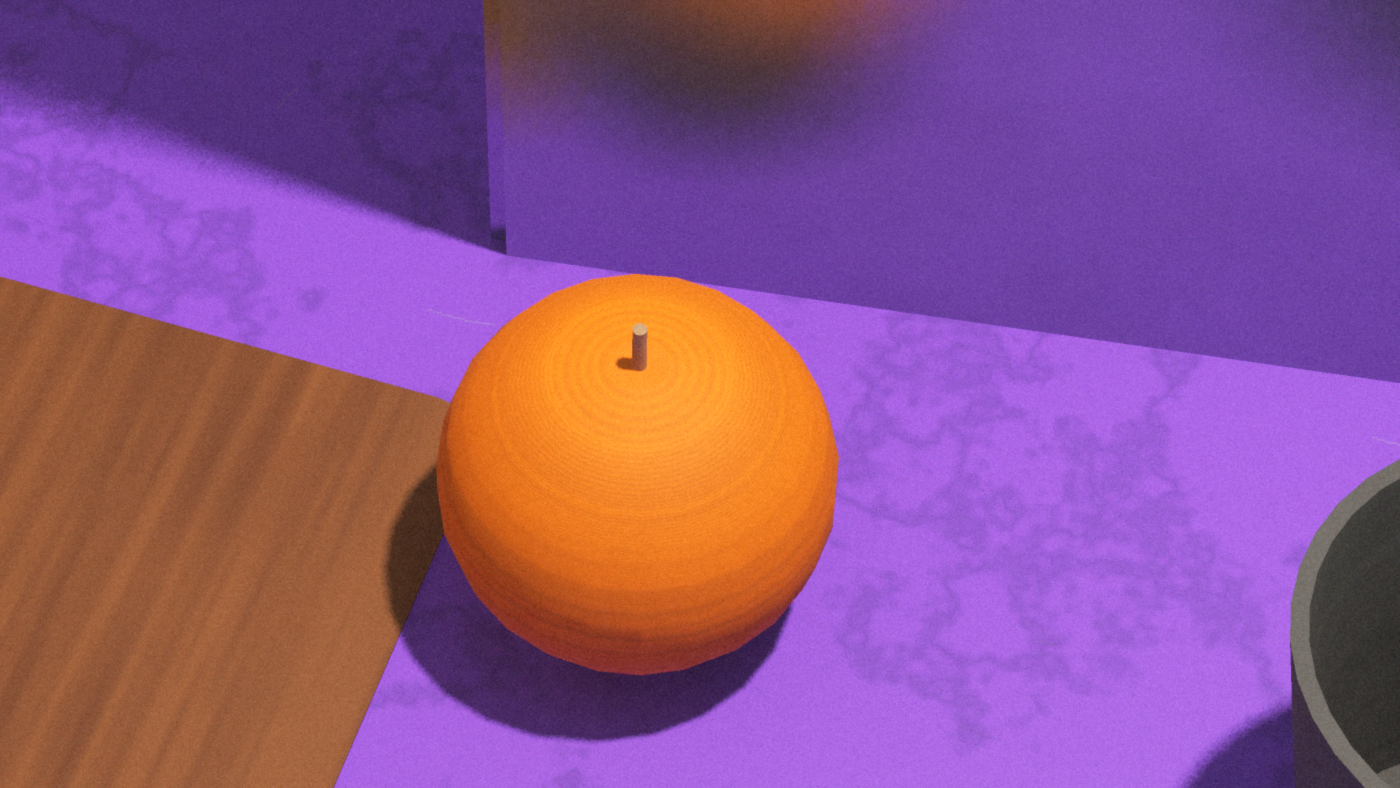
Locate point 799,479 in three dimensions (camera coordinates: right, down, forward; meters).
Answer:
(0.017, 0.014, 0.701)

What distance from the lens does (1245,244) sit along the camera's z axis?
0.751 metres

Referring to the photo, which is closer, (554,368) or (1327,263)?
(554,368)

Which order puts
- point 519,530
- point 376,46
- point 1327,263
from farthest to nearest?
point 376,46 → point 1327,263 → point 519,530

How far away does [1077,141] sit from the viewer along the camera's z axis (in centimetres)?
73.6

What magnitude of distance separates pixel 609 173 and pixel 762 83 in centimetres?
4.2

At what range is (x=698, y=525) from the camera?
0.690 meters

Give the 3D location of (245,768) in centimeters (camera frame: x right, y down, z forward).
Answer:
(-7.9, 6.5, 72.2)

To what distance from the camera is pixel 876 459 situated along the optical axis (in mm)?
764

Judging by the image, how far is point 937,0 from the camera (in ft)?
2.335

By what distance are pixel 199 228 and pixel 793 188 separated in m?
0.118

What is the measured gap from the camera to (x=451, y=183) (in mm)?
800

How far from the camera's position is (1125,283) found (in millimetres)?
766

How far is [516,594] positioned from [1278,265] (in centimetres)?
15.7

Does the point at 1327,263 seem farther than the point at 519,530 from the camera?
Yes

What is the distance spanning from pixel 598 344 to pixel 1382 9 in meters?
0.143

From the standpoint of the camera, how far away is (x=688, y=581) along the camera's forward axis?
2.273 ft

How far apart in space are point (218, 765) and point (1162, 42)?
0.676 ft

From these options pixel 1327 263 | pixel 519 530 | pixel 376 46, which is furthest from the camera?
pixel 376 46

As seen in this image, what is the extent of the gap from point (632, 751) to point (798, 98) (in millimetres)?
120

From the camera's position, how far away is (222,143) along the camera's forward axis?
0.805 meters

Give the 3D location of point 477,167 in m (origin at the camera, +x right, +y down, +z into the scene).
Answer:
(-0.043, -0.044, 0.803)

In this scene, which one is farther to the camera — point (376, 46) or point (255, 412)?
point (376, 46)
